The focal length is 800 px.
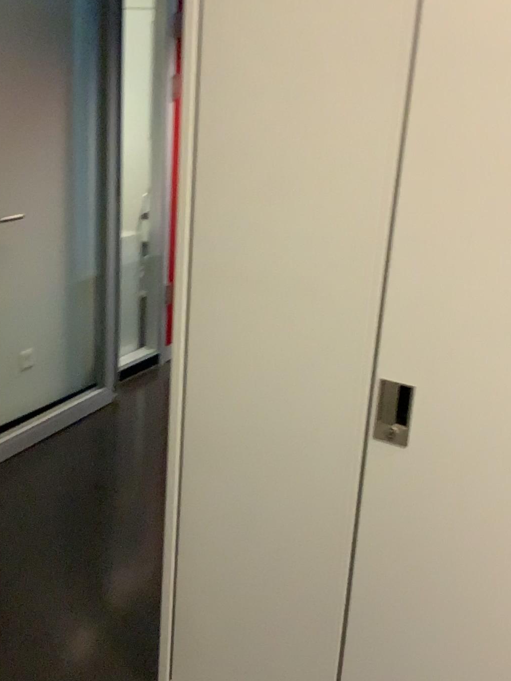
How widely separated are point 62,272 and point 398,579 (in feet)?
8.10

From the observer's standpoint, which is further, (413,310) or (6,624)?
(6,624)

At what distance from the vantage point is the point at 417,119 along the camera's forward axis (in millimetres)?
1468

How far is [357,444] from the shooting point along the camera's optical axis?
5.55 ft

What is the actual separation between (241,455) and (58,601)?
101 cm

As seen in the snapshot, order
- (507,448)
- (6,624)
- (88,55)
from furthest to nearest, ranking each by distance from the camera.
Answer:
1. (88,55)
2. (6,624)
3. (507,448)

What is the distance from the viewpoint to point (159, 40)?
4169 mm

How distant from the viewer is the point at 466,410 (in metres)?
1.56

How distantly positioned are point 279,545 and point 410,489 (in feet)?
1.24

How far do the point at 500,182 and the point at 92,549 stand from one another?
1.95 metres

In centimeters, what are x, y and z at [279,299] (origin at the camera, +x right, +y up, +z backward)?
(5, 9, -171)

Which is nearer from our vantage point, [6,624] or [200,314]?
[200,314]

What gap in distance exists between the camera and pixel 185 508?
1.96 metres

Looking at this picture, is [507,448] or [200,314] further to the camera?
[200,314]

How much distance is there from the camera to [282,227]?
65.6 inches

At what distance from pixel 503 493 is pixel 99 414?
102 inches

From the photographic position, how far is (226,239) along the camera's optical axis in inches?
68.4

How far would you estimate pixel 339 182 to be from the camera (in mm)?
1577

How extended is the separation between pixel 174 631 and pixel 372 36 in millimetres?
1554

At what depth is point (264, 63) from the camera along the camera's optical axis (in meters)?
1.60

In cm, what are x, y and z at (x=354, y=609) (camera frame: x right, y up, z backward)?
(22, -61, -181)

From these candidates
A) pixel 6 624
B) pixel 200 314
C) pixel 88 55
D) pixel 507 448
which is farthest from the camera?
pixel 88 55

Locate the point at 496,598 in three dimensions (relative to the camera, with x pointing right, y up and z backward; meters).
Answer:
(0.49, -0.52, -1.62)
